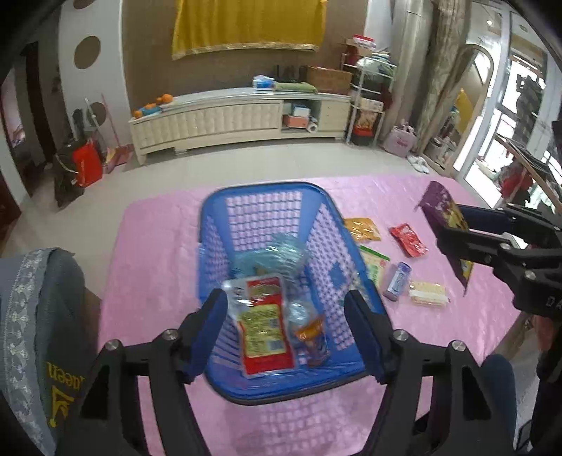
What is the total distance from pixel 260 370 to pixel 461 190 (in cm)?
88.9

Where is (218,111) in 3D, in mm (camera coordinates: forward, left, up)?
(1239, 449, 843)

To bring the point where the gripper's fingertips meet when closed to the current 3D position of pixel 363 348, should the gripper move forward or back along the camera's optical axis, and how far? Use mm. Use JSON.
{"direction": "back", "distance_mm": 52}

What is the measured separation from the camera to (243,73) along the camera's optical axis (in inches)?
52.39

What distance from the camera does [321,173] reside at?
1.336 m

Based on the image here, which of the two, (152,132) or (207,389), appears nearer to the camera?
(207,389)

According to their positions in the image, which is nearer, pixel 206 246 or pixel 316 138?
pixel 206 246

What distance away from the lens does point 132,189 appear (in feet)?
3.718

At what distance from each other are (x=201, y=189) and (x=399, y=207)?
0.496 meters

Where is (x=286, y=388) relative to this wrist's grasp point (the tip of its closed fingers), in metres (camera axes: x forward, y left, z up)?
(0.007, -0.002, -0.085)

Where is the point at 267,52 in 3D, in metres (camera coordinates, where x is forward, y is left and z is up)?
(1.226, 0.130, 1.431)

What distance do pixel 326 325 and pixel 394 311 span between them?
12.5 cm

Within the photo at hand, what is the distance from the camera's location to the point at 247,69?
131.2cm

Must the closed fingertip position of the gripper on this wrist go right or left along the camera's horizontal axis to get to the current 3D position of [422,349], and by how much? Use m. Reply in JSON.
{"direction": "right", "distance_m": 0.051}

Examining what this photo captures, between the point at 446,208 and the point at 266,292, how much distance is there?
0.776ft

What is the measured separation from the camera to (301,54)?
129.5 cm

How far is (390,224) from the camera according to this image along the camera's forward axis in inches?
17.69

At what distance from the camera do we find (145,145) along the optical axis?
122.6cm

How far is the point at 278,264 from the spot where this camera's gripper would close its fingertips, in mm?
159

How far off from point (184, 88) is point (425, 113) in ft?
6.904

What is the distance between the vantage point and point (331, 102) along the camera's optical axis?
1.395 m

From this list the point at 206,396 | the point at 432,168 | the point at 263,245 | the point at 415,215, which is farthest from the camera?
the point at 432,168

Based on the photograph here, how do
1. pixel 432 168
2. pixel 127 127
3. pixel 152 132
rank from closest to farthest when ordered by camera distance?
pixel 152 132 → pixel 127 127 → pixel 432 168

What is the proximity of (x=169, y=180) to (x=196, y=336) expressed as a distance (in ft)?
4.535

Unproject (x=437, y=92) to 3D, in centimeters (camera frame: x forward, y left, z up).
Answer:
(123.9, -137.9, 129.1)

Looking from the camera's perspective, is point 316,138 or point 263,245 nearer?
point 263,245

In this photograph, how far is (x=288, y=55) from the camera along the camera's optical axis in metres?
1.282
